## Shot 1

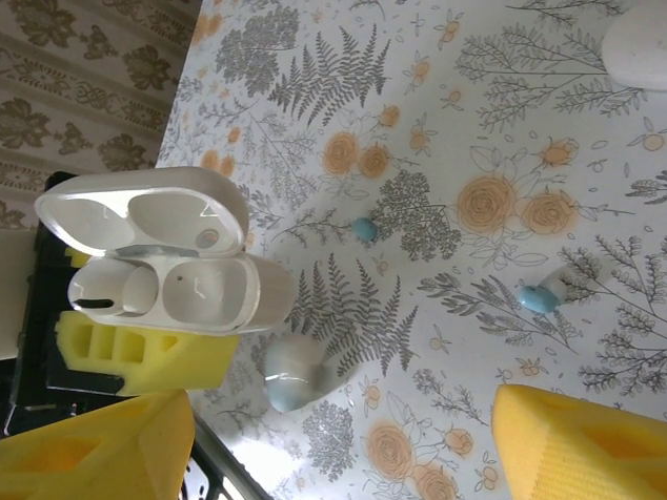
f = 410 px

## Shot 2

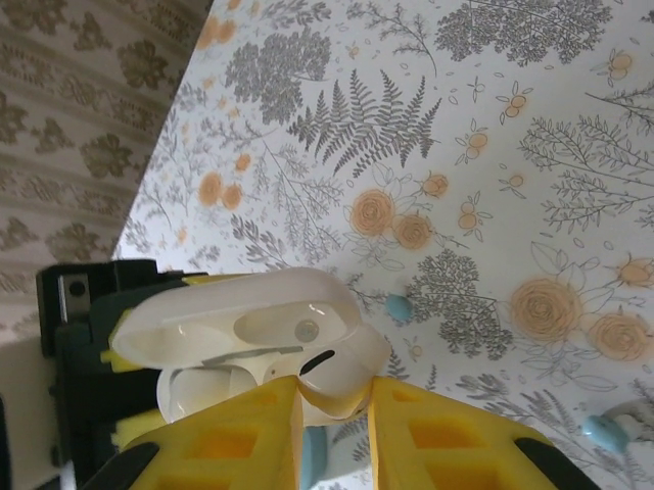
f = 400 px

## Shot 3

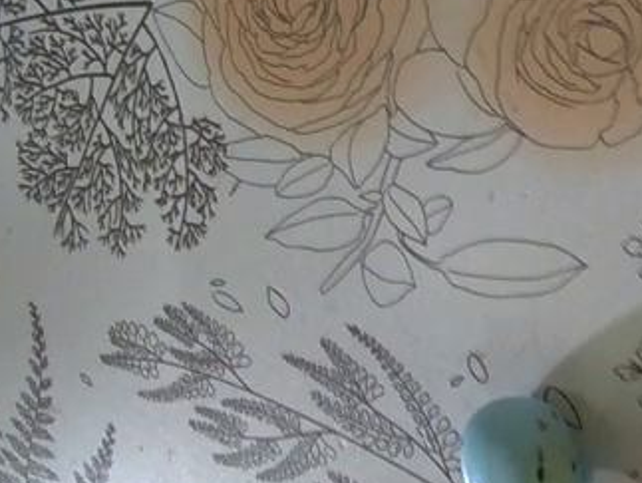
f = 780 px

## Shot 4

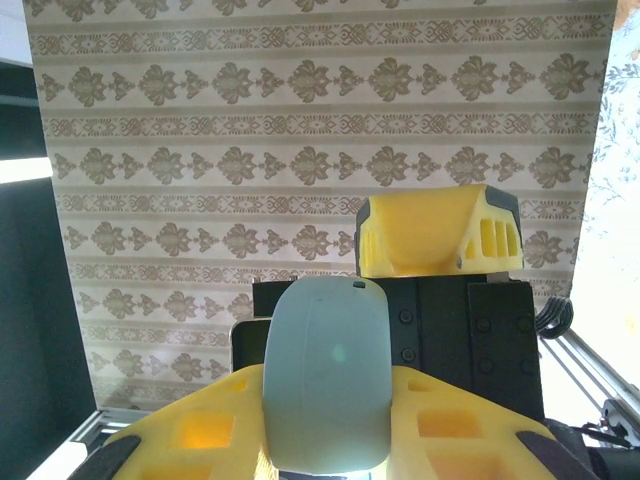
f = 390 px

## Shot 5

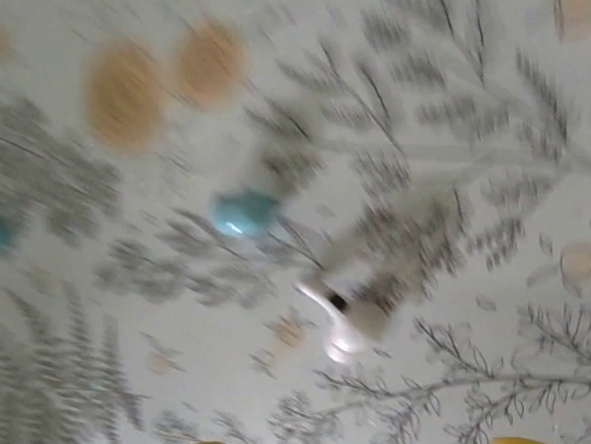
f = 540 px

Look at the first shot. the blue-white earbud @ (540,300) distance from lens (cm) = 24.0
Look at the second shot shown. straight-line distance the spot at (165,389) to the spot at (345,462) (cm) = 25.5
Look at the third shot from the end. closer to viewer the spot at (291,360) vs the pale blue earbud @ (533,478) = pale blue earbud @ (533,478)
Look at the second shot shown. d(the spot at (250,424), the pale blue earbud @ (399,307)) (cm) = 23.7
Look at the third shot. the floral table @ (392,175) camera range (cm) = 11.2
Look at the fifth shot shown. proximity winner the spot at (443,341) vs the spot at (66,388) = spot at (443,341)
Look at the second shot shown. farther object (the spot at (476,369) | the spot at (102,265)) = spot at (476,369)
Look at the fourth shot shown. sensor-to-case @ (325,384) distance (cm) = 7.6
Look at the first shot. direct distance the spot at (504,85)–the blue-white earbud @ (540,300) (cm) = 15.2
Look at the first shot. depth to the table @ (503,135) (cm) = 28.1
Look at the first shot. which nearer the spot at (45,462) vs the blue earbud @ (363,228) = spot at (45,462)
